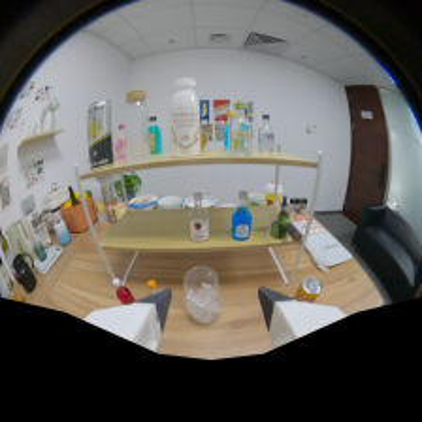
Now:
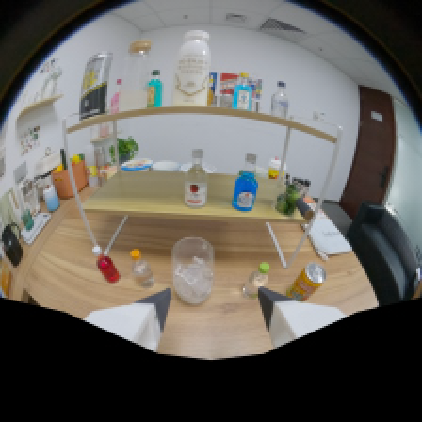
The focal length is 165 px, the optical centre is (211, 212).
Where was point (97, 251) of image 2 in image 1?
[116, 283]
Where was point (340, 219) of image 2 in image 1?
[342, 228]
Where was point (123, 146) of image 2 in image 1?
[127, 180]
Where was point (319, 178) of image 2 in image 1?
[319, 191]
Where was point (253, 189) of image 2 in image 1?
[248, 221]
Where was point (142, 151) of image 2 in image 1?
[145, 185]
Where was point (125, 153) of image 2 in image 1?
[129, 187]
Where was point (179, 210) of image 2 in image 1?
[187, 244]
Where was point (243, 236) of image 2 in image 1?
[247, 260]
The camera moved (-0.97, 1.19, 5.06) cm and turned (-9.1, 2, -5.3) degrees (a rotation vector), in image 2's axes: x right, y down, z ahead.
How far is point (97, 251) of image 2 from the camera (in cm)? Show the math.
In image 1: (116, 283)
Lens distortion: too large to triangulate
Estimated depth: about 25.2 cm
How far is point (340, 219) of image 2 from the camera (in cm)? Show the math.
In image 1: (342, 228)
Lens distortion: too large to triangulate
Estimated depth: about 201.5 cm
